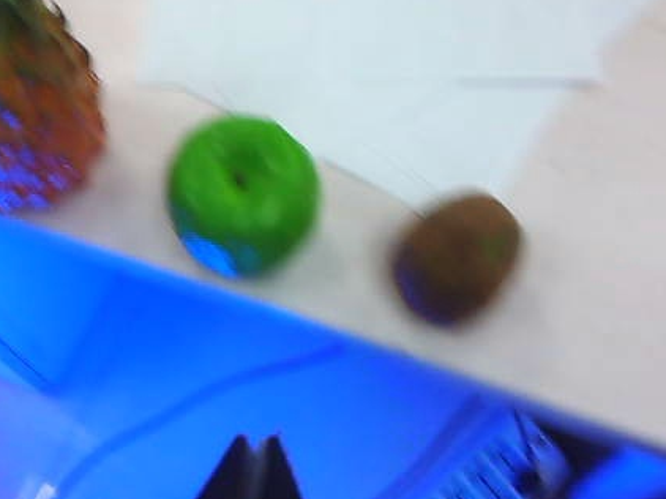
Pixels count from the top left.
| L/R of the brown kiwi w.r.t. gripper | right |
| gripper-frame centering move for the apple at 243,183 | left by 3.4 centimeters / down by 11.0 centimeters |
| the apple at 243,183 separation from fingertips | 26.0 centimeters |
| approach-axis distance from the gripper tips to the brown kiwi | 21.0 centimeters |
